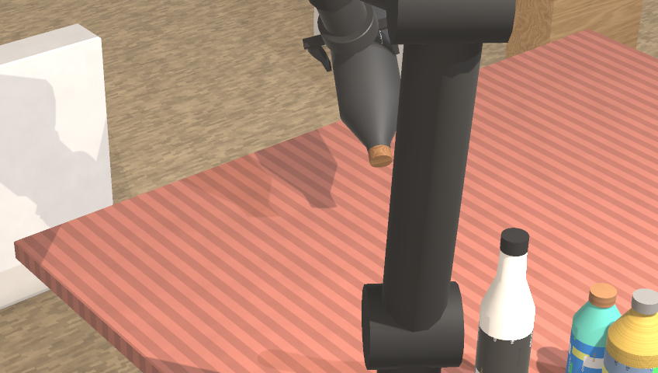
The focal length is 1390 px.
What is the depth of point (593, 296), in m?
1.539
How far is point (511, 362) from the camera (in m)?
1.521
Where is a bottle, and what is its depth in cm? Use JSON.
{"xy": [507, 311], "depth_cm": 149.2}
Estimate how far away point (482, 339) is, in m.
1.525
